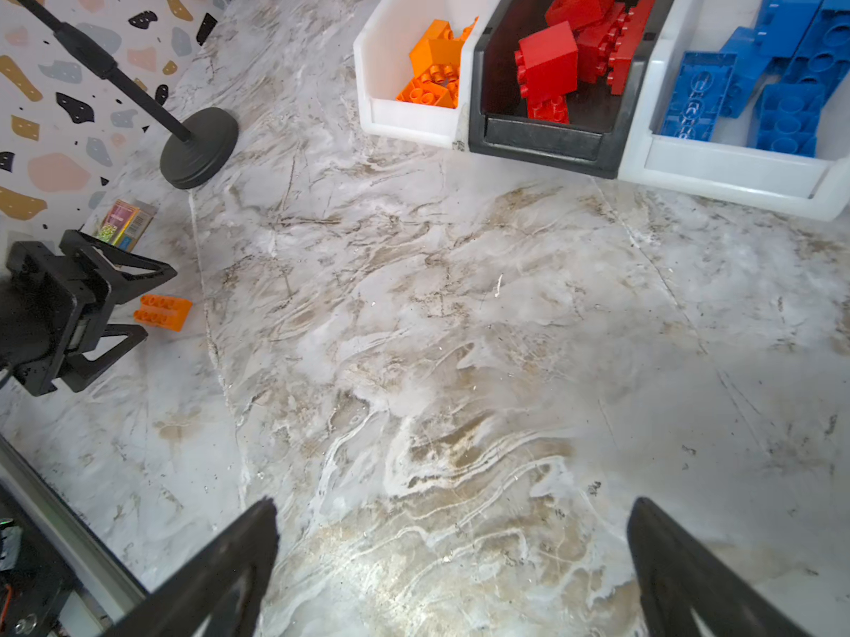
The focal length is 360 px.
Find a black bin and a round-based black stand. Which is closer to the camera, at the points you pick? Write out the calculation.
Black bin: at (583, 146), depth ≈ 25.6 cm
Round-based black stand: at (193, 160), depth ≈ 44.7 cm
Compare the depths: 25.6 < 44.7
Closer to the camera: black bin
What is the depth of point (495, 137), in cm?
28.6
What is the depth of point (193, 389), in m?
0.343
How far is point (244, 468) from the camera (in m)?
0.298
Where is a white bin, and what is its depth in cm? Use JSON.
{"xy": [398, 22], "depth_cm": 33.8}
